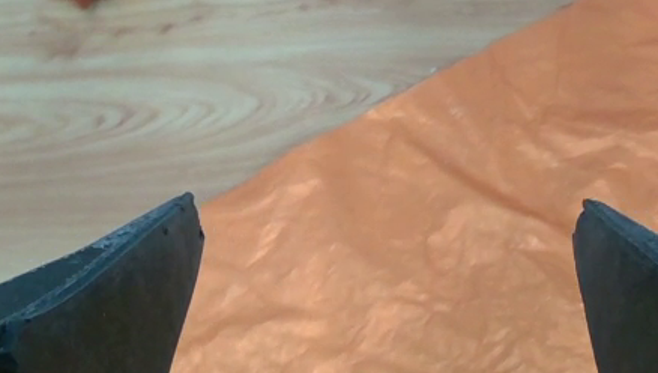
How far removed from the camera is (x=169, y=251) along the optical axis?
131 mm

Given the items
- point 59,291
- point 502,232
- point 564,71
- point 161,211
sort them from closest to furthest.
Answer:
1. point 59,291
2. point 161,211
3. point 502,232
4. point 564,71

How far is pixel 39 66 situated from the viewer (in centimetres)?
45.3

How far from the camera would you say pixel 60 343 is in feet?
0.296

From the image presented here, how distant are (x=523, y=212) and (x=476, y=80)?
96mm

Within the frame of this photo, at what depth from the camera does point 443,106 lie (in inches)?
16.71

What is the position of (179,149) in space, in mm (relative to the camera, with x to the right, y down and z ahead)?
(-95, -24, 428)

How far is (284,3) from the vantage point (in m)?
0.459

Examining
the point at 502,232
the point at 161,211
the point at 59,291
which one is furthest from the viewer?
the point at 502,232

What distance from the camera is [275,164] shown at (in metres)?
0.419

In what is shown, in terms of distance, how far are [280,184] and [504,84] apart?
0.163m

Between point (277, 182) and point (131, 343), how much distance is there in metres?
0.302

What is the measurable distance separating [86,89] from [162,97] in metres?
0.052

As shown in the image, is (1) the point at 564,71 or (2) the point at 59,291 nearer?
(2) the point at 59,291

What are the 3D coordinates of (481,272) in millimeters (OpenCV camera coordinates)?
(92, 52, 389)

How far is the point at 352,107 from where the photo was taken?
1.414ft

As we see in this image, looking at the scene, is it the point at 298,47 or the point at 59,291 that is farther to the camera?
the point at 298,47

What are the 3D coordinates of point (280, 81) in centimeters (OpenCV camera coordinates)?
(-3.2, -7.1, 44.0)

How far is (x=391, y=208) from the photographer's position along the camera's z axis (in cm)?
40.6

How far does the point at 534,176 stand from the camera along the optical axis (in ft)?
1.327

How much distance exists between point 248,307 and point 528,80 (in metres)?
0.233

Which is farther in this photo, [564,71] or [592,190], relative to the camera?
[564,71]

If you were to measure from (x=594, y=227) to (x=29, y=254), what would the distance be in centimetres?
36.6
